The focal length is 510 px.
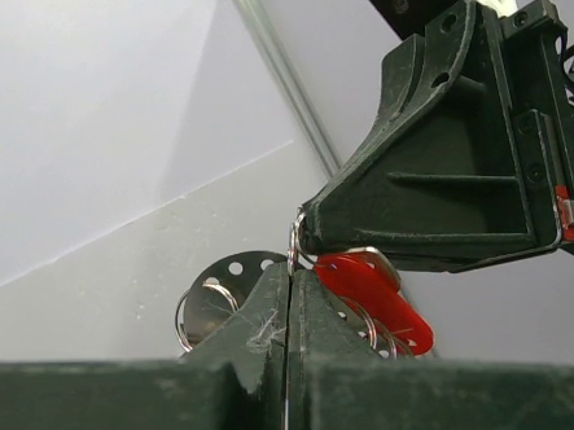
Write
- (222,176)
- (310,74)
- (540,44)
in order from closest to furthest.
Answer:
(540,44)
(222,176)
(310,74)

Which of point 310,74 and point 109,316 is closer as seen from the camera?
point 109,316

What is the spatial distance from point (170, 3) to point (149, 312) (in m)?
0.504

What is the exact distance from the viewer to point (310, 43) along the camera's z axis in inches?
35.29

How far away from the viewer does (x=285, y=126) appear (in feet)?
3.055

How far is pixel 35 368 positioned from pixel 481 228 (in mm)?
163

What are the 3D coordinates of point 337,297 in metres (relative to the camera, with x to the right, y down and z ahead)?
(0.014, 0.024, 0.145)

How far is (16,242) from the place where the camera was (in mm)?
633

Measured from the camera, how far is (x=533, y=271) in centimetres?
78.3

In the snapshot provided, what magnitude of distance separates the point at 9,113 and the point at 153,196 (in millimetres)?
215

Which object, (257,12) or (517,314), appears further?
(257,12)

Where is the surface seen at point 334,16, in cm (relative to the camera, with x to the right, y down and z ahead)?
(7.9, -32.8, 83.7)

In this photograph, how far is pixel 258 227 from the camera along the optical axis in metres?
0.851

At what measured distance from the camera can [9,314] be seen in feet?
2.012

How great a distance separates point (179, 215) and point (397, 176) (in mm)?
641

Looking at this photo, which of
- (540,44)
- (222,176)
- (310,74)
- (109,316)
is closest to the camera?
(540,44)

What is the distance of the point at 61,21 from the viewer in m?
0.727

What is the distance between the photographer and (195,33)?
33.77 inches

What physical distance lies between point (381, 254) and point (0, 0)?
2.424 feet

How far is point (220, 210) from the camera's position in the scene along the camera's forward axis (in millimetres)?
816

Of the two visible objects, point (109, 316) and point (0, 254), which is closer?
point (0, 254)

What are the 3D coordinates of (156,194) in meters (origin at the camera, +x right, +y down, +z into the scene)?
(-0.194, -0.030, 0.755)

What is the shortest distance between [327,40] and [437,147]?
0.746 metres
